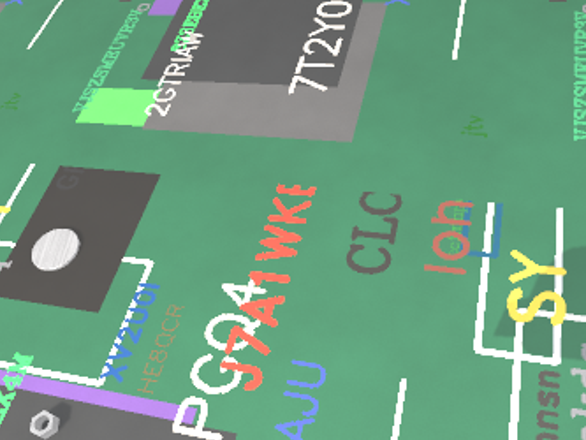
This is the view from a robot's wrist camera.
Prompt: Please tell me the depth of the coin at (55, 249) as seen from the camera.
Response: 29.5 cm

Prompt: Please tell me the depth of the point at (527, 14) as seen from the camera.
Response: 33.8 cm

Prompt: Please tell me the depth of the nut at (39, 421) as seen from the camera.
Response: 24.0 cm

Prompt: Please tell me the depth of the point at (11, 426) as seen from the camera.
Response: 24.3 cm

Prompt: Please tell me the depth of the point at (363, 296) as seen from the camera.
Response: 25.0 cm

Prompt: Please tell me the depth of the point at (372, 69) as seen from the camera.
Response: 33.4 cm

